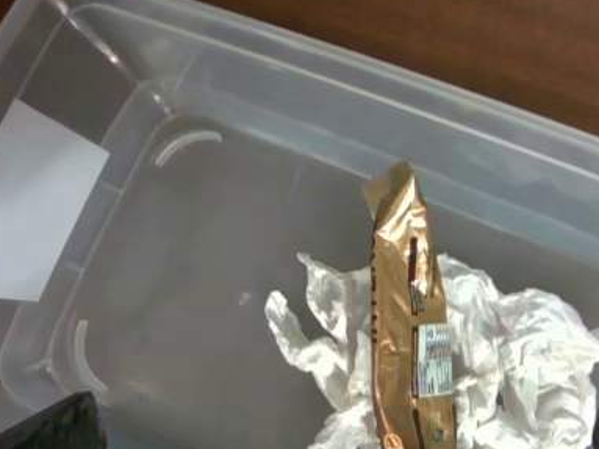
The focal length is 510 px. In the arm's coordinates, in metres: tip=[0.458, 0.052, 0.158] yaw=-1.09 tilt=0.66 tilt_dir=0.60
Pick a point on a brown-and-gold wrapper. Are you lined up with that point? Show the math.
Brown-and-gold wrapper: at (412, 359)
Where the gripper would land, going straight down: (375, 376)
Offset right in the image ≈ 0.015 m
Offset up in the image ≈ 0.008 m
Image right, in the arm's axes = (cos(yaw), sin(yaw)) = (cos(-1.09), sin(-1.09)) = (0.462, -0.887)
Image up, in the arm's axes = (-sin(yaw), cos(yaw)) = (0.887, 0.462)
Move = offset right × image right + offset up × image up = 0.015 × (0.462, -0.887) + 0.008 × (0.887, 0.462) = (0.014, -0.010) m
New position = tip + move = (0.458, 0.052) + (0.014, -0.010) = (0.472, 0.042) m
Length of the move = √(0.014² + (-0.010)²) = 0.017 m
Lined up (within 0.02 m)? 0.017 < 0.02, so yes
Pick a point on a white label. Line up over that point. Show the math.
White label: at (434, 332)
Where the gripper would land, going straight down: (375, 376)
Offset right in the image ≈ 0.024 m
Offset up in the image ≈ 0.019 m
Image right, in the arm's axes = (cos(yaw), sin(yaw)) = (cos(-1.09), sin(-1.09)) = (0.462, -0.887)
Image up, in the arm's axes = (-sin(yaw), cos(yaw)) = (0.887, 0.462)
Move = offset right × image right + offset up × image up = 0.024 × (0.462, -0.887) + 0.019 × (0.887, 0.462) = (0.028, -0.013) m
New position = tip + move = (0.458, 0.052) + (0.028, -0.013) = (0.486, 0.039) m
Length of the move = √(0.028² + (-0.013)²) = 0.031 m
Lined up already (within 0.02 m)? 0.031 ≥ 0.02, so no
